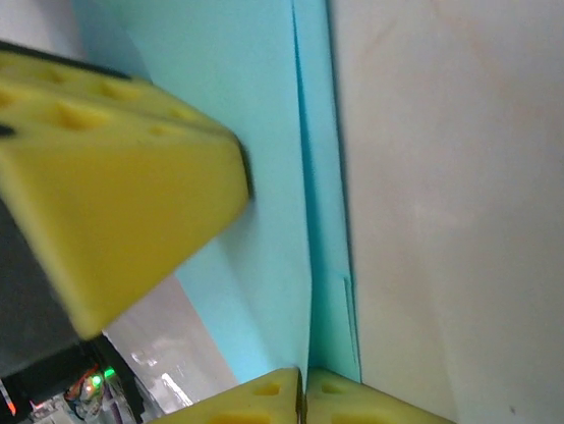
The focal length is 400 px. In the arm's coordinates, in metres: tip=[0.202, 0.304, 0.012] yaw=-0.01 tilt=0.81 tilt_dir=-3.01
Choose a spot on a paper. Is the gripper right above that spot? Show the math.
Paper: pixel (270, 204)
Where the gripper would land: (311, 381)
Offset right in the picture: about -0.011 m
Offset up in the picture: about 0.044 m
Picture right, in the arm's axes = (cos(yaw), sin(yaw)) = (cos(-0.01), sin(-0.01)) = (1.000, -0.010)
Picture up, in the arm's axes = (-sin(yaw), cos(yaw)) = (0.010, 1.000)
Move = offset right * picture right + offset up * picture up = -0.011 * (1.000, -0.010) + 0.044 * (0.010, 1.000) = (-0.011, 0.044) m
Goal = tip + move = (0.202, 0.304) + (-0.011, 0.044) = (0.191, 0.348) m
Distance to move = sqrt((-0.011)^2 + 0.044^2) = 0.045 m
Lined up (within 0.02 m)? 0.045 >= 0.02, so no
